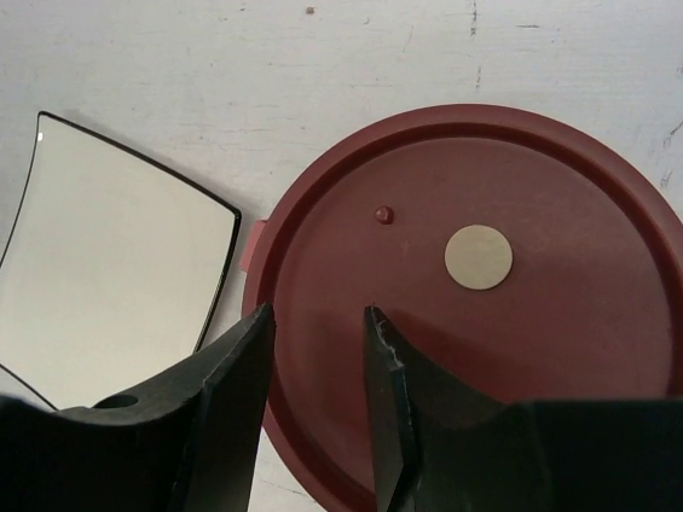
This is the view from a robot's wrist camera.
whats closer to the camera the surface at (96, 166) or the surface at (586, 236)

surface at (586, 236)

Measure how much further back the surface at (203, 48) is relative to the surface at (555, 9). In inches, please. A rough figure will do. Digits only.

3

Report the depth value at the surface at (534, 82). In inches, please. A rough figure will do. Digits only.

11

For this image, determine the depth of the surface at (291, 240). In inches, please. A rough figure will do. Digits only.

7

What is the depth value of the surface at (357, 242)? In inches, please. A rough figure will do. Digits only.

7

